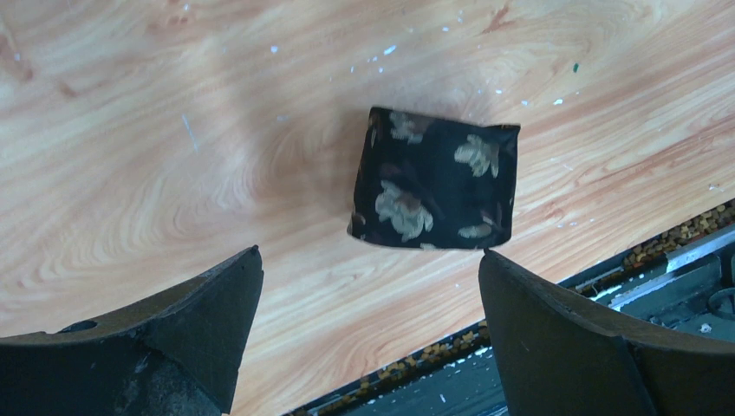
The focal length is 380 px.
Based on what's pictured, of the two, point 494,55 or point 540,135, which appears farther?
point 540,135

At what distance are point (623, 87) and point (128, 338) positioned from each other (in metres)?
0.32

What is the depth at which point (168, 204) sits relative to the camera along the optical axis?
232 millimetres

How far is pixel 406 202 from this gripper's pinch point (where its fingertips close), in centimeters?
4.7

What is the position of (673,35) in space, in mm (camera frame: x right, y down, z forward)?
(214, -127, 266)

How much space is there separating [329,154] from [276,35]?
77mm

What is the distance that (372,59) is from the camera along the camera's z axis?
23.3cm

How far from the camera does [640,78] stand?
0.27m

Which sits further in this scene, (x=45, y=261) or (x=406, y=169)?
(x=45, y=261)

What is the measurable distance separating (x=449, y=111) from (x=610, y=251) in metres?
0.18

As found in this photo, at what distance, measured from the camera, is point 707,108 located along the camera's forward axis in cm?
28.7

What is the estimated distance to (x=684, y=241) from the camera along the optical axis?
0.32m

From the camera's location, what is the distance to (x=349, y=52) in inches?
9.04

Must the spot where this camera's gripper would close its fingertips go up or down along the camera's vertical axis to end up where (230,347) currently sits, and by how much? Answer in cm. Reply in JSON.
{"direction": "down", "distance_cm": 2.4}

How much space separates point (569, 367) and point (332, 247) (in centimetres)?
19.2

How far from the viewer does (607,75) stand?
10.41 inches

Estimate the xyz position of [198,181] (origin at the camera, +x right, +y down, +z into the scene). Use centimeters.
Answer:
(-11.0, -1.9, 23.2)

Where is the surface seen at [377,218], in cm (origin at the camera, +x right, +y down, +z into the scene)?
(0.2, 0.4, 19.5)

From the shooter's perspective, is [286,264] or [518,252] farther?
[518,252]

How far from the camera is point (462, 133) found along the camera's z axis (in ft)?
0.59

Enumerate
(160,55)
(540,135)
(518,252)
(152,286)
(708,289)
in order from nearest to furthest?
1. (160,55)
2. (152,286)
3. (540,135)
4. (518,252)
5. (708,289)

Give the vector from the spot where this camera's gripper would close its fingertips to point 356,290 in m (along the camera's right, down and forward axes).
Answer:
(-0.011, 0.040, 0.121)

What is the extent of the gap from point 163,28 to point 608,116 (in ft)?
0.98

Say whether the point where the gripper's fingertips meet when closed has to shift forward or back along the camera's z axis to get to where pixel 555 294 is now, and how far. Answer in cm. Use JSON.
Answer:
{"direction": "back", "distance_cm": 5.1}

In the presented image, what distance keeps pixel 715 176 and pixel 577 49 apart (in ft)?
0.56

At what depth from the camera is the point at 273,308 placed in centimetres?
26.3

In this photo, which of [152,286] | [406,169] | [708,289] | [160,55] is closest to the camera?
[406,169]
